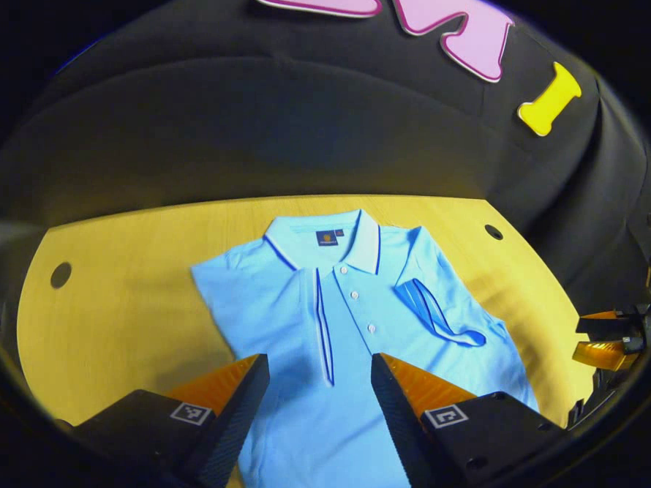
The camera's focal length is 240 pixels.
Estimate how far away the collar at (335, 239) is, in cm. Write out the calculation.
Real size ≈ 16.4 cm
Opposite edges: (264, 235), (379, 242)
Apparent size = √((379 − 264)² + (242 − 235)²) = 115 px
Distance = focal length × real size ÷ apparent size = 240 × 16.4 ÷ 115 = 34.2 cm
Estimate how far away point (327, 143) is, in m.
0.277
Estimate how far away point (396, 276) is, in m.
0.305
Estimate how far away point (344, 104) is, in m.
0.219
